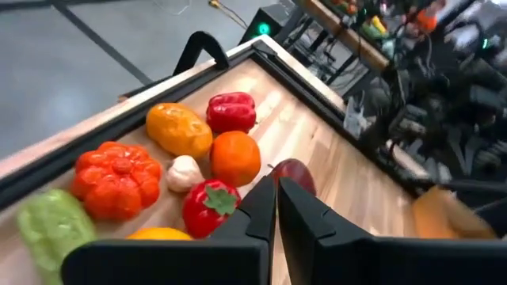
Without any mirroring error, which side of the gripper does the green pepper at x=55, y=225 show up on in the camera image, right or left?
Answer:
left
Someone says the green pepper at x=55, y=225 is nearer to the camera than the red pepper at x=231, y=115. Are they right?
Answer:
yes
For an arm entering from the left edge of the camera's view, which of the red pepper at x=231, y=115 or the green pepper at x=55, y=225 is first in line?
Answer:
the green pepper
If the camera faces along -z, as in OpenGL, which would have the smaller z coordinate, the red pepper at x=231, y=115 or the green pepper at x=55, y=225?
Answer:
the red pepper
